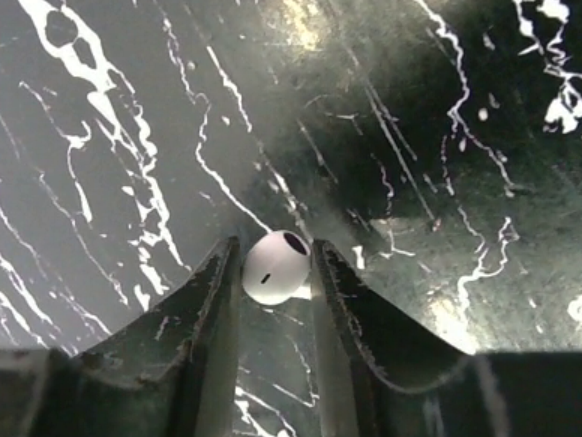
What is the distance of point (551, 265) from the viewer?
0.132m

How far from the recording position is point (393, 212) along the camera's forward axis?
147mm

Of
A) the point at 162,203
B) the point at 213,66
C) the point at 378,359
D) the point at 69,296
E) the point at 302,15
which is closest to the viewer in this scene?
the point at 378,359

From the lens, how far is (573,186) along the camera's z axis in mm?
118

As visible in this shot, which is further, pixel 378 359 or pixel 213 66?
pixel 213 66

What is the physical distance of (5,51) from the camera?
19.4 centimetres

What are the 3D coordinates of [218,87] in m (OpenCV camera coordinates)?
(-0.019, -0.034, 0.153)

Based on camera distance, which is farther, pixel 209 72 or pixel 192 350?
pixel 209 72

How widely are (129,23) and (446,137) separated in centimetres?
9.0

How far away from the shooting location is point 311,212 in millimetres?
162

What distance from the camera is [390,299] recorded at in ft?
0.545

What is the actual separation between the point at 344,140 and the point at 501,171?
1.46 inches

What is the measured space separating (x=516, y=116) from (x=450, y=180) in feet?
0.073

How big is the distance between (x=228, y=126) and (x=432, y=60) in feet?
0.205

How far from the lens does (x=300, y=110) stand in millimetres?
143

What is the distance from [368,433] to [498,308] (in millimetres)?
91

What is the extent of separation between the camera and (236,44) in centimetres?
14.1

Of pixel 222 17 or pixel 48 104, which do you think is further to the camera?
pixel 48 104

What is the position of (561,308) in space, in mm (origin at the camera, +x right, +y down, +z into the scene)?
(62, 21, 137)

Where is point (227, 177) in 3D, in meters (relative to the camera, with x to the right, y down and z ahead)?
(-0.019, -0.012, 0.172)

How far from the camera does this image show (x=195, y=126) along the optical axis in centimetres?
16.6

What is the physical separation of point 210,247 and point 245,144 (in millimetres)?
50

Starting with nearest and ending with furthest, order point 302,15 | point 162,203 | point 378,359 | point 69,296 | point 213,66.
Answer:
point 378,359, point 302,15, point 213,66, point 162,203, point 69,296
